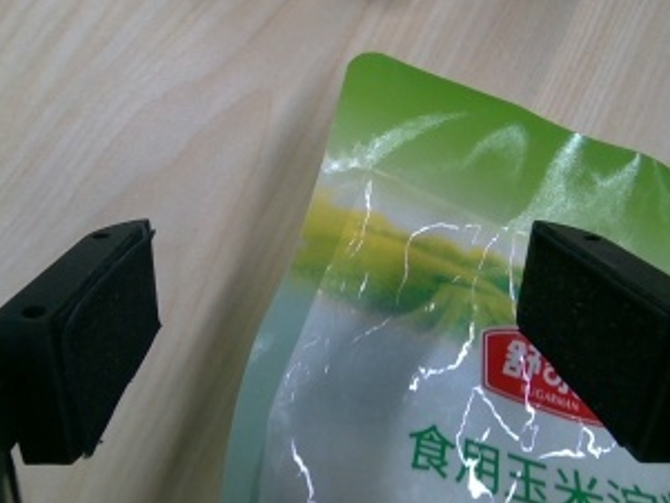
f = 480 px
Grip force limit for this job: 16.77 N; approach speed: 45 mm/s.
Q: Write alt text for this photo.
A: A shiny green and silver food bag with Chinese text lies on a wooden surface between two black gripper fingers.
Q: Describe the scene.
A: A glossy plastic bag with green Chinese lettering and a red logo rests on a light wood-grain surface. Two black gripper fingers are visible at the left and right, with the right one overlapping the bag. Bright reflections streak across the wrinkled plastic.
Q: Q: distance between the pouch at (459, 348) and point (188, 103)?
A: ~10.5 centimeters.
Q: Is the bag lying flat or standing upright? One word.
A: Flat
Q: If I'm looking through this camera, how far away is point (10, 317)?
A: ~6.2 centimeters.
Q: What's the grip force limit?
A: 16.77 N
